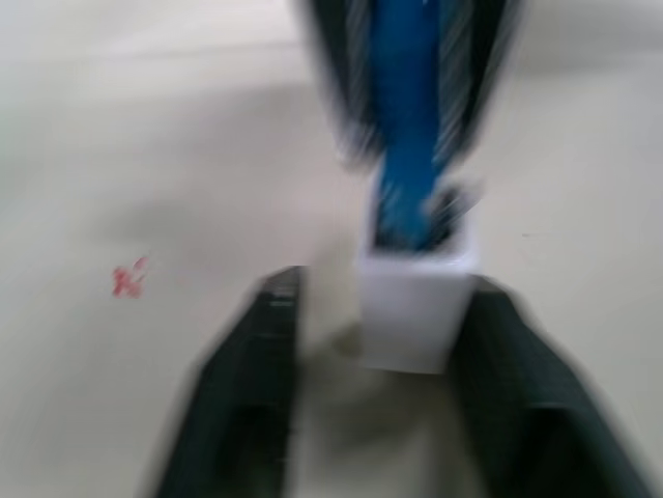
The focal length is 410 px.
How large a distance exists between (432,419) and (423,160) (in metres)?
0.052

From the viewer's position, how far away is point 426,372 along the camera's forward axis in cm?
8.7

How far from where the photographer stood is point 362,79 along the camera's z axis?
0.206 ft

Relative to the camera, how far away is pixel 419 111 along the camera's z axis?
0.063 m

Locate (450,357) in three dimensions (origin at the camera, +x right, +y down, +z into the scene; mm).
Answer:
(26, 23, 90)

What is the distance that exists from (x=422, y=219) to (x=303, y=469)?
5.2 centimetres

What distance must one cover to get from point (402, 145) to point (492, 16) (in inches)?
0.86

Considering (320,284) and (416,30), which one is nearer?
(416,30)

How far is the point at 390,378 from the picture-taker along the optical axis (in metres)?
0.087

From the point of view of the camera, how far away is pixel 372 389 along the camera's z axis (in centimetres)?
8.6

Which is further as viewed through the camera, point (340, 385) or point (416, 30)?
point (340, 385)

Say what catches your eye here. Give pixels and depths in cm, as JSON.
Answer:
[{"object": "white coupler", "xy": [414, 301], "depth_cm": 7.7}]

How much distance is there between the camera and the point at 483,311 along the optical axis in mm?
77

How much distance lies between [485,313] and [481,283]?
1.1 cm

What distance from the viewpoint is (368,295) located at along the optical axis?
3.06 inches

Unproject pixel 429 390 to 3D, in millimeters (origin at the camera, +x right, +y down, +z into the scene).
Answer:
(20, 29, 85)

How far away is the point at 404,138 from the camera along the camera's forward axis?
6.6 centimetres
